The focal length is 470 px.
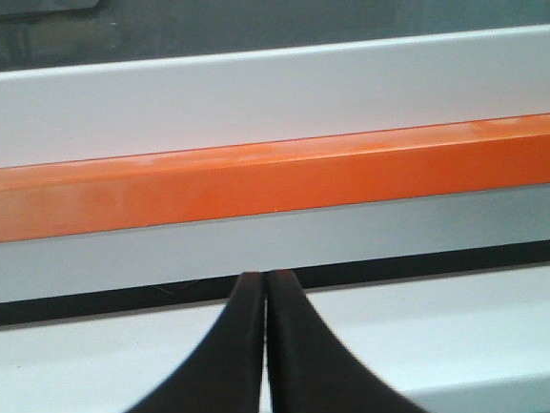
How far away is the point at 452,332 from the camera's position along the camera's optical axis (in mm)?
198

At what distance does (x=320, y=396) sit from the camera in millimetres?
67

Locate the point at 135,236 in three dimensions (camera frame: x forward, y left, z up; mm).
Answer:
(206, 61, -13)

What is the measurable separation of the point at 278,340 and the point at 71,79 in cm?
14.1

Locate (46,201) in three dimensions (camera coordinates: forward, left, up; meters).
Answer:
(0.177, 0.086, 0.002)

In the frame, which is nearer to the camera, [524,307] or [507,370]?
[507,370]

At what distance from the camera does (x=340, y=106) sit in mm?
195

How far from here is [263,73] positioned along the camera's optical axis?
186 mm

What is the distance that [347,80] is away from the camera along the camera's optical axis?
19.1cm

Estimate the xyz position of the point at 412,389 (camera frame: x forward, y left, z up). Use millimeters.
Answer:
(176, -50, -66)

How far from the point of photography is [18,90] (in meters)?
0.179

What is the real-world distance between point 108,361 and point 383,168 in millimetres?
136

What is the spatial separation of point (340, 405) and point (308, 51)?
14.8 centimetres

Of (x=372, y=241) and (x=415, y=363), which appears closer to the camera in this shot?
(x=415, y=363)

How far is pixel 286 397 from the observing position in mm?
69

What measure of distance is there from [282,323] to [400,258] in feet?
0.484

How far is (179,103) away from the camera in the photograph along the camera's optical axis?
188 mm

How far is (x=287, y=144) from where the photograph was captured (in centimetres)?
19.6

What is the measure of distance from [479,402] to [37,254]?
0.188 m

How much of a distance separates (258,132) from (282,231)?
1.83 inches
